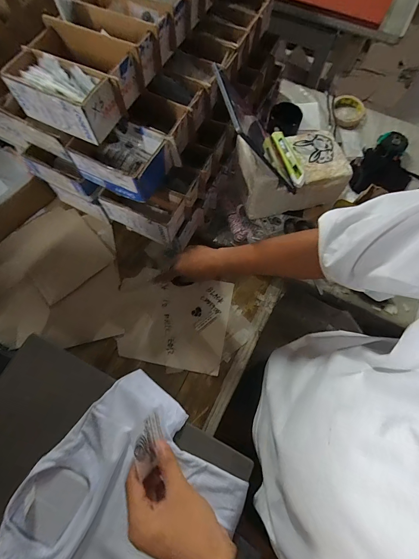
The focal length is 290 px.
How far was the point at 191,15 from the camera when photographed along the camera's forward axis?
560mm

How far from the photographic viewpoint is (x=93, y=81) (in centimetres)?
45.4

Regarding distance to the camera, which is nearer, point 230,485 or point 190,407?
point 230,485

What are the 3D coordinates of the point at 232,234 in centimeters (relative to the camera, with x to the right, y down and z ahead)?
(5.5, -10.8, 68.8)

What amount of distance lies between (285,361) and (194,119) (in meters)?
0.478

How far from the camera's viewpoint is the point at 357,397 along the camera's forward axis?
286 mm

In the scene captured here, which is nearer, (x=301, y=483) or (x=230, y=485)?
(x=301, y=483)

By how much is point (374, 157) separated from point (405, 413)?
755 millimetres

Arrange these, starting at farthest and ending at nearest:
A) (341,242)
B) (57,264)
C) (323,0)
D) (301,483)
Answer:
1. (323,0)
2. (57,264)
3. (341,242)
4. (301,483)

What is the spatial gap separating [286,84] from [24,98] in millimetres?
724

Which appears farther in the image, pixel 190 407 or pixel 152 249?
pixel 152 249

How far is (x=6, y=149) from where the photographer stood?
732 mm

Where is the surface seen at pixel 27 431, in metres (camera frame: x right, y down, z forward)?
(-0.307, 0.256, 0.483)

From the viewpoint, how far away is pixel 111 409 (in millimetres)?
476

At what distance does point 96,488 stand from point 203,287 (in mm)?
421

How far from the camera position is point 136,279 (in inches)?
27.06

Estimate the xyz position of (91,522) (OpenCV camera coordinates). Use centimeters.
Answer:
(-17.8, 36.6, 43.4)

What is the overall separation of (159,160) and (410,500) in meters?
0.565

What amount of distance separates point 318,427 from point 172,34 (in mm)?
683

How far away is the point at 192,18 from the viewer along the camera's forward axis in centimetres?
56.4

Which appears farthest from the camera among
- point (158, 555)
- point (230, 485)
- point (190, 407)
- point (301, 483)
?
point (190, 407)

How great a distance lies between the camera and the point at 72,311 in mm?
671

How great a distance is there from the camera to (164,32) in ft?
1.721
